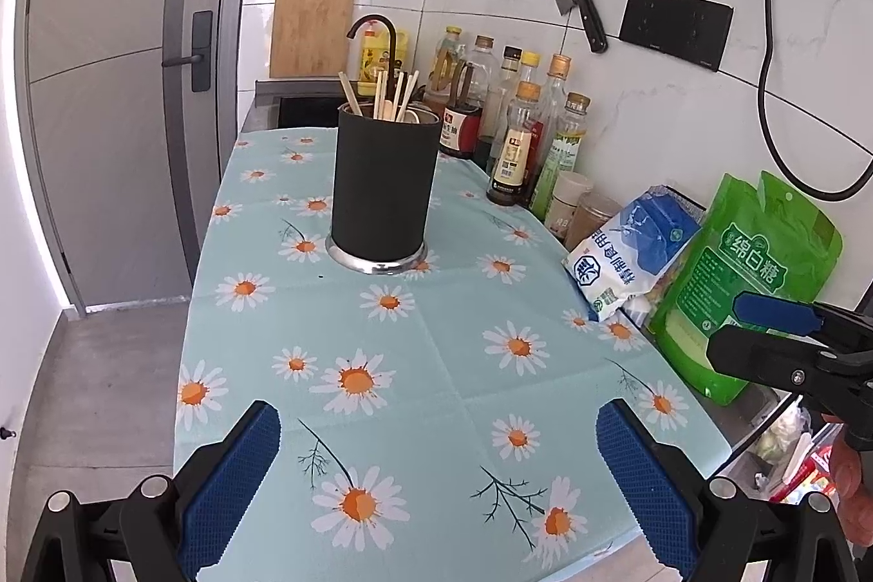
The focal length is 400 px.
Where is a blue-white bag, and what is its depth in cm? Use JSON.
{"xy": [632, 249], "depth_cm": 43.1}
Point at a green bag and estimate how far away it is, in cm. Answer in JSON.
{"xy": [754, 282], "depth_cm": 30.6}
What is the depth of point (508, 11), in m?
0.674
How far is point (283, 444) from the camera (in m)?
0.250
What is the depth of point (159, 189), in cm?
116.5
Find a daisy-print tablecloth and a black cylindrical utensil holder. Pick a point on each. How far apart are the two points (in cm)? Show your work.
Daisy-print tablecloth: pixel (413, 378), depth ≈ 32.1 cm
Black cylindrical utensil holder: pixel (384, 188), depth ≈ 37.4 cm
Gap across the image ≈ 17.5 cm
Depth gap = 37.4 − 32.1 = 5.3 cm
Total distance = √(gap across the image² + depth gap²) = √(17.5² + 5.3²) = 18.3 cm
